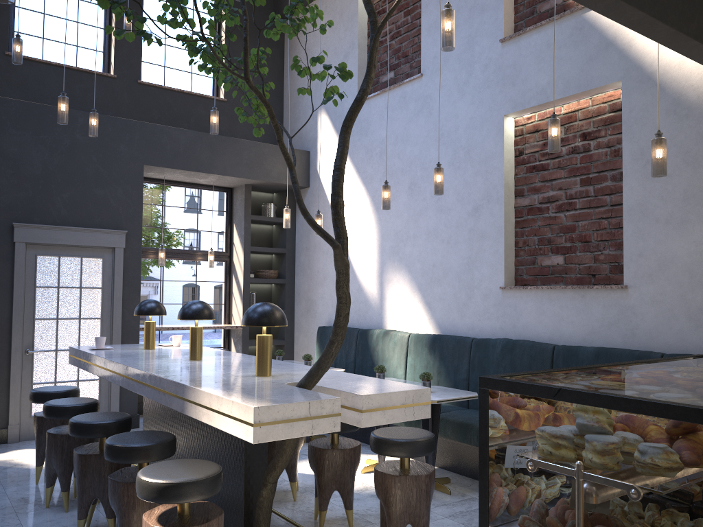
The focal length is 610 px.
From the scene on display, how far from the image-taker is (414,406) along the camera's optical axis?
2.99m

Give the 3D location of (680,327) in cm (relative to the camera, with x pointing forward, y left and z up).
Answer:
(428, -232, -41)

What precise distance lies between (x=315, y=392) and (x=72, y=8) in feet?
22.4

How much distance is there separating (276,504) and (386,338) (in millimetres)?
2602

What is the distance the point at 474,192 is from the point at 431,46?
1.75 m

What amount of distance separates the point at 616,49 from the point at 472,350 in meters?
2.78

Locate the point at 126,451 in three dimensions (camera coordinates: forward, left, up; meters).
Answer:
(3.10, 1.15, -0.93)

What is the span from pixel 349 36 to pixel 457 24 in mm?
1953

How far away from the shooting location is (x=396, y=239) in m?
6.82

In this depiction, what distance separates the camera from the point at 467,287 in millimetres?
5921

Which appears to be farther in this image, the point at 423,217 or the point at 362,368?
the point at 362,368

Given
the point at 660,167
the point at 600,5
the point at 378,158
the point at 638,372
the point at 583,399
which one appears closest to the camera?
the point at 583,399

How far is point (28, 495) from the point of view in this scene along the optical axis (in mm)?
4545

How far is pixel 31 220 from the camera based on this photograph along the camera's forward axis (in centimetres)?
631

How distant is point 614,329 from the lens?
4.68 metres

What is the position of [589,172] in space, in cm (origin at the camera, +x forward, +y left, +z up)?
(507, -198, 81)

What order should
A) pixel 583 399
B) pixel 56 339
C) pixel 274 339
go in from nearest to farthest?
pixel 583 399 → pixel 56 339 → pixel 274 339

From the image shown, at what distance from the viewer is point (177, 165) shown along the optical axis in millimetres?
7249

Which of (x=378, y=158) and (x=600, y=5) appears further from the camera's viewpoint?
(x=378, y=158)

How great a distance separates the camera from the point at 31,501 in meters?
4.40

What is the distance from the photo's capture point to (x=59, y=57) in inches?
292

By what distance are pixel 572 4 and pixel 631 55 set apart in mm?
922

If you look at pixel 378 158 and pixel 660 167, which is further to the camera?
pixel 378 158
